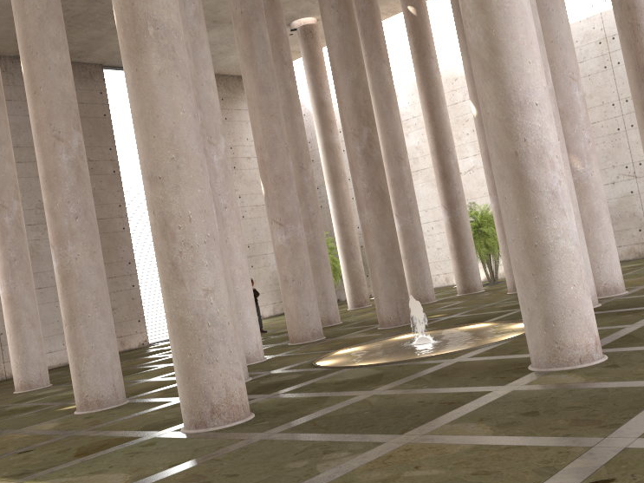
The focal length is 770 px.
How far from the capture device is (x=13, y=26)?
2308cm

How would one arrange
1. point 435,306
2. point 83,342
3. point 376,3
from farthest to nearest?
1. point 376,3
2. point 435,306
3. point 83,342

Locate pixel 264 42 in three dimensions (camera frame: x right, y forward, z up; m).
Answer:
(-1.34, 17.91, 4.68)

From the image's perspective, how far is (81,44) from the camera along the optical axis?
2575 cm

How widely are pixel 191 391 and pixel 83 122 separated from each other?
20559mm

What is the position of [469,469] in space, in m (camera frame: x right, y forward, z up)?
(1.04, 5.48, -1.61)

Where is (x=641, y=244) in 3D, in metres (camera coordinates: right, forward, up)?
(10.44, 25.17, -0.11)

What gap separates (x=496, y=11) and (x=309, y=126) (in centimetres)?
2590

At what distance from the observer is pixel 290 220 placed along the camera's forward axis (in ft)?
58.0

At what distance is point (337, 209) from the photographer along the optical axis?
27.1 m

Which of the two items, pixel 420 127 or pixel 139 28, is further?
pixel 420 127

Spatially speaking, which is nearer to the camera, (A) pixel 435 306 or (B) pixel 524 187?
(B) pixel 524 187

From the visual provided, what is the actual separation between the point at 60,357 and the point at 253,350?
41.2 ft

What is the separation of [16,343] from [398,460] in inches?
574

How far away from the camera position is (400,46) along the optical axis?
30668mm

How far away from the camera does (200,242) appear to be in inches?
354

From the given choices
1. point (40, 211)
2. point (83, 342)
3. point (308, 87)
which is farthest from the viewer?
point (308, 87)

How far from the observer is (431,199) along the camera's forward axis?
30.4 metres

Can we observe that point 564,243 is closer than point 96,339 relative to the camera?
Yes

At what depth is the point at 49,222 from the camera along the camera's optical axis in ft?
41.2

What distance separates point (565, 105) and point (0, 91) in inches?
525

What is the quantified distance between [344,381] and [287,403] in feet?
4.12

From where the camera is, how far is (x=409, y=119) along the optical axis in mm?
30740
